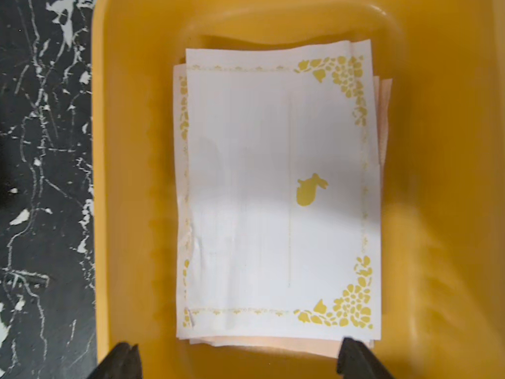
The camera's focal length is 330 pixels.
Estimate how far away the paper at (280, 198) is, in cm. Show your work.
Actual size ≈ 10.5 cm
Edges: (176, 198), (381, 198)
Size in pixels = 381 - 176 = 205 px
Depth = focal length * actual size / size in pixels = 330 * 10.5 / 205 = 16.9 cm
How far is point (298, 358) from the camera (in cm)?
17.7
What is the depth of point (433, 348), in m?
0.17
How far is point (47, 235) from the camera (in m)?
0.21
